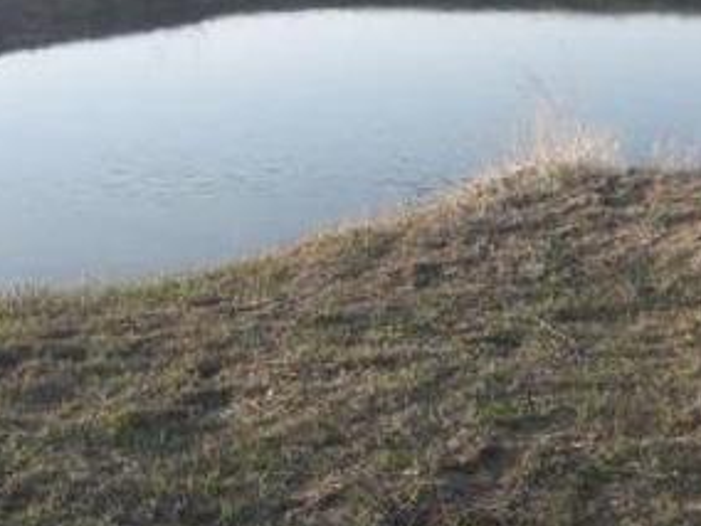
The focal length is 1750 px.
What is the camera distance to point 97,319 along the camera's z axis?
11.8 m

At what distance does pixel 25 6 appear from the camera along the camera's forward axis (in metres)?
29.1

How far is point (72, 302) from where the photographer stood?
12.4 m

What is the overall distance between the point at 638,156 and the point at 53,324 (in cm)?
958

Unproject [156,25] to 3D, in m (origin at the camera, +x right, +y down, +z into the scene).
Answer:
(-3.21, -3.96, 29.75)

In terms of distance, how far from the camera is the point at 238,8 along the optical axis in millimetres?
30933

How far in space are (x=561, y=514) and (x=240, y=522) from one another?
1511 millimetres

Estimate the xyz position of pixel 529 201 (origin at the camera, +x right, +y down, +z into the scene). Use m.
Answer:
(1.41, -0.49, 13.84)

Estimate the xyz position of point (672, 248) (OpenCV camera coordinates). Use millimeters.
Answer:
(2253, -102, 12158)

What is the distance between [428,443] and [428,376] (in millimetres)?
961

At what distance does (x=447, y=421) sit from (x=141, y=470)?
1.61 meters

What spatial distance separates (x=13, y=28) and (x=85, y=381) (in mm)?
18759

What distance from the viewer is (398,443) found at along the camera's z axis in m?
9.12

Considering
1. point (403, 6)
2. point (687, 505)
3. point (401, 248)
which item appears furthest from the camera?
point (403, 6)

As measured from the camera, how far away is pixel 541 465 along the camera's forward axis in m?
8.68

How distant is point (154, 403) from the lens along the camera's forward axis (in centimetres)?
990

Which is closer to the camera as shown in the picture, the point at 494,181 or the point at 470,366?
the point at 470,366

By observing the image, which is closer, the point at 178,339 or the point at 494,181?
the point at 178,339

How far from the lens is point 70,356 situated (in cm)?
1098

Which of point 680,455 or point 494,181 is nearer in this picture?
point 680,455

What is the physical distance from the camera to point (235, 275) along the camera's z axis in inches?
508

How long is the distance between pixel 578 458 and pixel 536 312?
2.55 meters

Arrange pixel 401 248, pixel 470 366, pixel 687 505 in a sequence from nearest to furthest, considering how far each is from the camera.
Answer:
pixel 687 505 < pixel 470 366 < pixel 401 248
